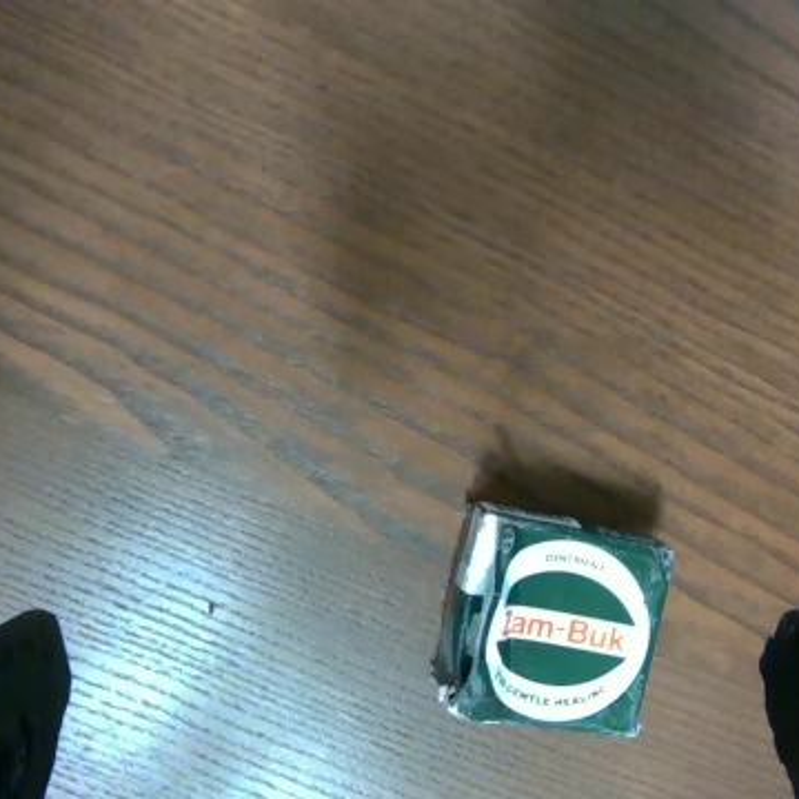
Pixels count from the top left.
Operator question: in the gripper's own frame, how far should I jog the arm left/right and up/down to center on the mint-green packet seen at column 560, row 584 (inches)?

Right by 1.8 in; down by 2.9 in.

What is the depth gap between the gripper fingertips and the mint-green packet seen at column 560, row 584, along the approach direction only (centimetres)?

About 10.0 cm.

